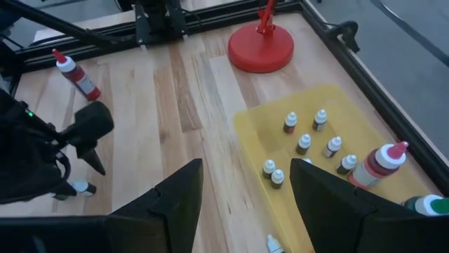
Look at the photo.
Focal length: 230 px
(1) Along the horizontal axis of the image, is the yellow tray at (267, 144) left or right of the red-capped food coloring bottle at (72, 71)?
Solution: Right.
(2) Horizontally in the image, is the small dark bottle at (290, 119) on the left or the right of the red-capped food coloring bottle at (72, 71)?
Solution: Right.
(3) Does a forward translation of 100 mm carry the gripper's fingertips past the point level with the yellow tray at (267, 144)? Write 1 for yes and 0 for no.
Solution: 0
(4) To head to the red-capped food coloring bottle at (72, 71), should the yellow tray at (267, 144) move down or up in the image?
Solution: Up.
